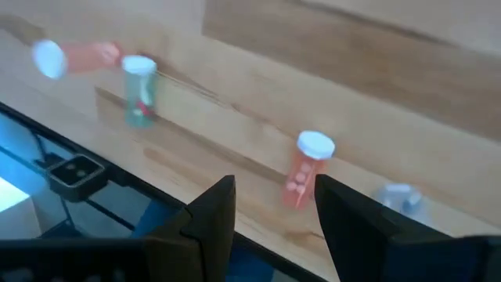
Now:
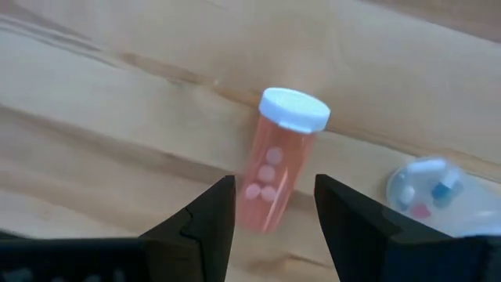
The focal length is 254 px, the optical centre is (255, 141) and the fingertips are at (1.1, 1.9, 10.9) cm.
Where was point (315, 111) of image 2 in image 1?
[322, 148]
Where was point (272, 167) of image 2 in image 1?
[304, 174]
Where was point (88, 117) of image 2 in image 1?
[210, 133]
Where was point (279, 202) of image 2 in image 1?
[305, 195]
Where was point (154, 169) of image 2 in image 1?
[238, 165]
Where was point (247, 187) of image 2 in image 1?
[288, 183]
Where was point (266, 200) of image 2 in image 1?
[298, 192]
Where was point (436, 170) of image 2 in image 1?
[404, 191]
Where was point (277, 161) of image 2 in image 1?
[307, 171]
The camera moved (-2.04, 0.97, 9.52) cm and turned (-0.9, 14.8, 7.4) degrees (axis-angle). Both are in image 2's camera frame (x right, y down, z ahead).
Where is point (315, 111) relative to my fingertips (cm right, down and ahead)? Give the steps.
Same point in image 1: (322, 148)
Lens distortion: small
With the camera's turn undone = (322, 148) rotated by (0.9, -14.8, -7.4) degrees = (255, 140)
Disparity in x = 255 - 315 = -60 px
Pixels from centre = 255 - 255 = 0 px
Depth = (focal length * move right - pixels from centre * move ahead) / disparity = (254 * (-2.04) - 0 * 9.52) / (-60) = (-518.16 - 0) / (-60) = -518.16 / (-60) = 8.6 cm
Right of the camera = (x - centre x) * depth / focal length = (315 - 255) * 8.6 / 254 = 2.0 cm
Down from the camera = (y - centre y) * depth / focal length = (111 - 141) * 8.6 / 254 = -1.0 cm
Offset = (right, down, depth) - fingertips = (2.0, -1.0, 8.6) - (1.1, 1.9, 10.9) = (0.9, -2.9, -2.3) cm
Between the fingers? no
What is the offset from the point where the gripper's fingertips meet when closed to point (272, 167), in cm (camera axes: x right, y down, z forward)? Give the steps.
Same point in image 1: (304, 174)
Lens distortion: small
With the camera's turn undone = (304, 174) rotated by (0.9, -14.8, -7.4) degrees = (241, 167)
Disparity in x = 241 - 272 = -31 px
Pixels from centre = 241 - 255 = -14 px
Depth = (focal length * move right - pixels from centre * move ahead) / disparity = (254 * (-2.04) - (-14) * 9.52) / (-31) = (-518.16 - (-133.28)) / (-31) = -384.88 / (-31) = 12.4 cm
Right of the camera = (x - centre x) * depth / focal length = (272 - 255) * 12.4 / 254 = 0.8 cm
Down from the camera = (y - centre y) * depth / focal length = (167 - 141) * 12.4 / 254 = 1.3 cm
Offset = (right, down, depth) - fingertips = (0.8, 1.3, 12.4) - (1.1, 1.9, 10.9) = (-0.3, -0.6, 1.5) cm
Between the fingers? no
